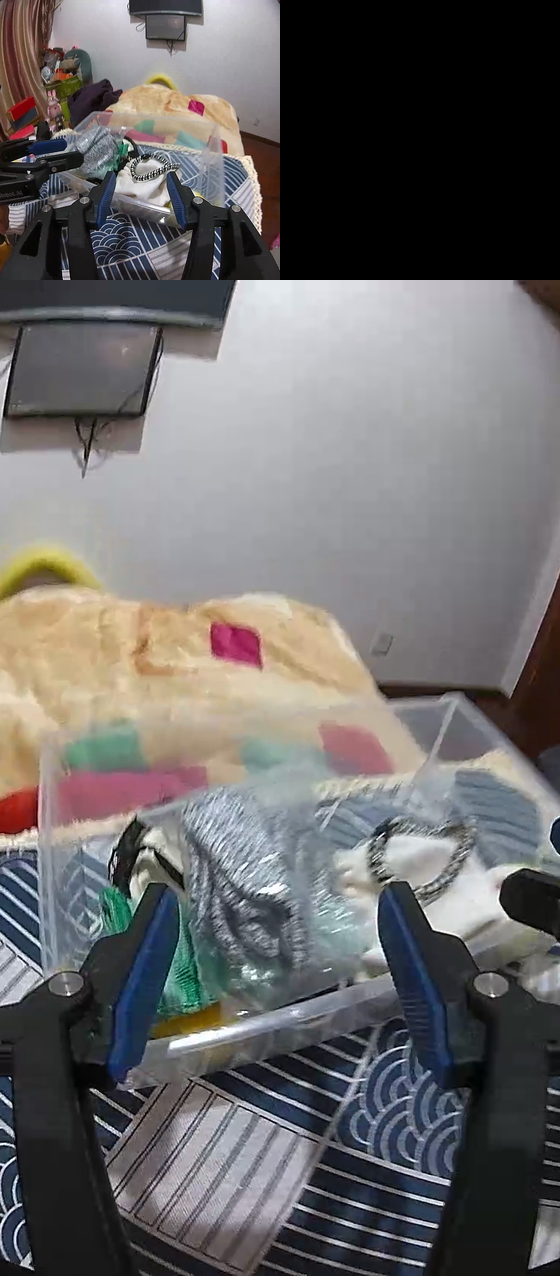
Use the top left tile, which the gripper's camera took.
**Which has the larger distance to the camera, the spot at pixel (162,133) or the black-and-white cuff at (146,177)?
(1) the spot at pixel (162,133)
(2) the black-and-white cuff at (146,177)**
(1)

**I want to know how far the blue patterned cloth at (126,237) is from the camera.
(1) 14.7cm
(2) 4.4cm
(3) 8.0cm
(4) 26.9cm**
(1)

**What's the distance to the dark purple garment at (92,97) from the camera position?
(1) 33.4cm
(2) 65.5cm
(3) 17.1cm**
(2)

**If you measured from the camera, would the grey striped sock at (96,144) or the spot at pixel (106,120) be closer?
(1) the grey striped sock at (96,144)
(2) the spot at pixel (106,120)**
(1)

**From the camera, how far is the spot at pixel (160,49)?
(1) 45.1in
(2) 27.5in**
(1)

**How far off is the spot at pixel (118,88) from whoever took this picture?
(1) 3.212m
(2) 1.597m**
(2)

